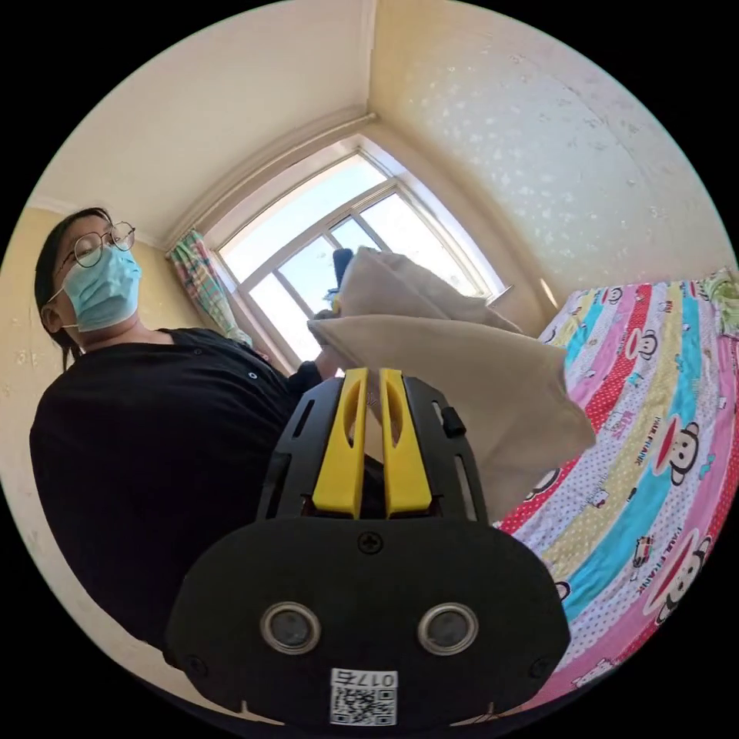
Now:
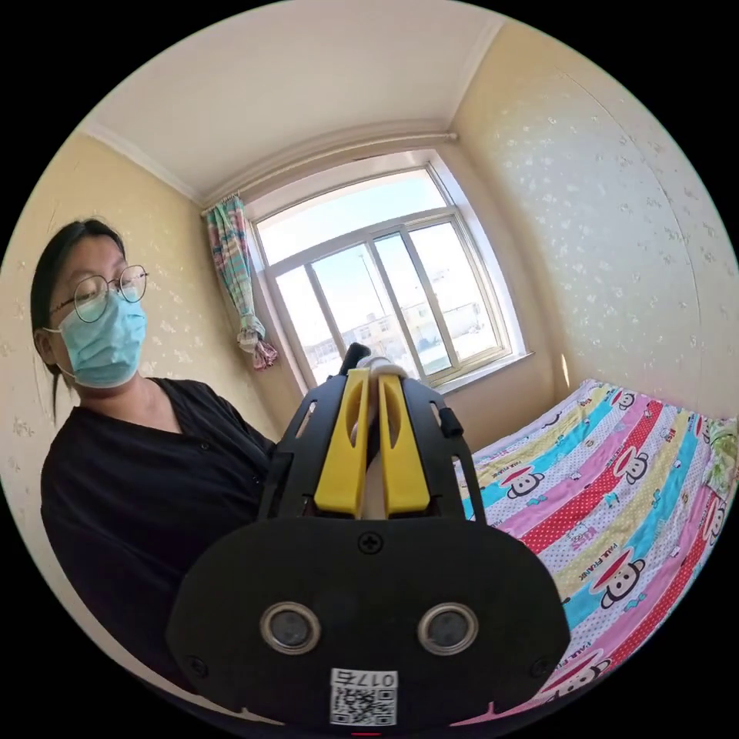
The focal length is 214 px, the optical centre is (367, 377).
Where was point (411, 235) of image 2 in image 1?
[362, 215]
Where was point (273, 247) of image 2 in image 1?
[239, 267]
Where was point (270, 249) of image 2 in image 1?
[237, 270]
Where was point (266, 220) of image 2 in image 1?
[226, 245]
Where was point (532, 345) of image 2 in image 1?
[508, 279]
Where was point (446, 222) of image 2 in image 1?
[391, 194]
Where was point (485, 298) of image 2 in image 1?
[449, 251]
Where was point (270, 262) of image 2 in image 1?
[240, 281]
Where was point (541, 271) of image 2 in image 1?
[493, 207]
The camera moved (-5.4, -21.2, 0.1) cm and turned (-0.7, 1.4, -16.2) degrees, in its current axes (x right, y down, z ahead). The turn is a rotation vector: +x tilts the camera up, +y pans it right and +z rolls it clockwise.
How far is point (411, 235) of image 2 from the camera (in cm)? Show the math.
In image 1: (362, 215)
Lens distortion: too large to triangulate
Estimated depth ≈ 162.7 cm
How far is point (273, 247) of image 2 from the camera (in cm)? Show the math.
In image 1: (239, 267)
Lens distortion: too large to triangulate
Estimated depth ≈ 167.9 cm
